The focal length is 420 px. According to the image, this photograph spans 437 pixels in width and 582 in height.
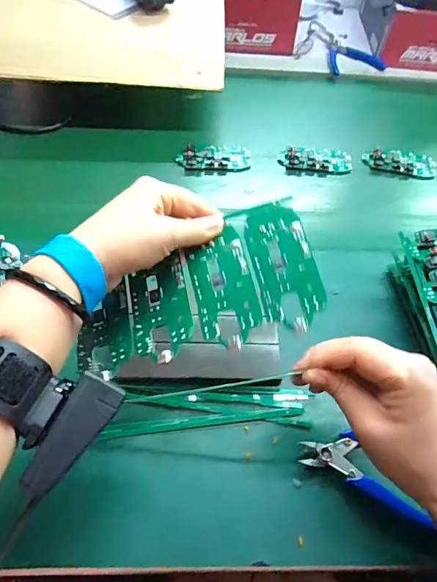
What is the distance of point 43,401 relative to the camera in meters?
0.245

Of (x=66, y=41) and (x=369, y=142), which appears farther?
(x=369, y=142)

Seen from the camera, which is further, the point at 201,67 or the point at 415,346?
the point at 201,67

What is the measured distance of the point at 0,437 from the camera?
0.730ft

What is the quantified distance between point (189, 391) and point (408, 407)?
0.630 ft

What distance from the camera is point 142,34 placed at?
56.3 centimetres

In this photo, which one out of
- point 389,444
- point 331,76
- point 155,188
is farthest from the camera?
point 331,76

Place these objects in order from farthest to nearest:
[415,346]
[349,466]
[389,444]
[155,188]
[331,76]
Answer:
[331,76]
[415,346]
[349,466]
[155,188]
[389,444]

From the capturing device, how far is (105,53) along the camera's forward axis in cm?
55.2

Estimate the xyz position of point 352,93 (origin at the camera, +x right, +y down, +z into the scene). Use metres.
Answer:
(0.234, -0.346, 0.736)

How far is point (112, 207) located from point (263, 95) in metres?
0.566

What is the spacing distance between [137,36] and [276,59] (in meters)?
0.265

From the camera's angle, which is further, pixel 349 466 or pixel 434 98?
pixel 434 98

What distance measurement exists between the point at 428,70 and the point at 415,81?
0.026 m

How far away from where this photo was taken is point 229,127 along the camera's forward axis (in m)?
0.766

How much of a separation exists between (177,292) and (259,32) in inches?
23.34

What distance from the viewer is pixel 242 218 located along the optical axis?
32.9 centimetres

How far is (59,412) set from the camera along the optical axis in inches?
9.69

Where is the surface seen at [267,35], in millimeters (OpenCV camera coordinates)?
(81, -426, 701)

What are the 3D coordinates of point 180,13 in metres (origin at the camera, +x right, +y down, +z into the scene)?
(-0.053, -0.385, 0.583)

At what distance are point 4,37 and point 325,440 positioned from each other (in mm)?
612

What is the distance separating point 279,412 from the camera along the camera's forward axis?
0.368 metres

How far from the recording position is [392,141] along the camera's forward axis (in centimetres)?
77.3
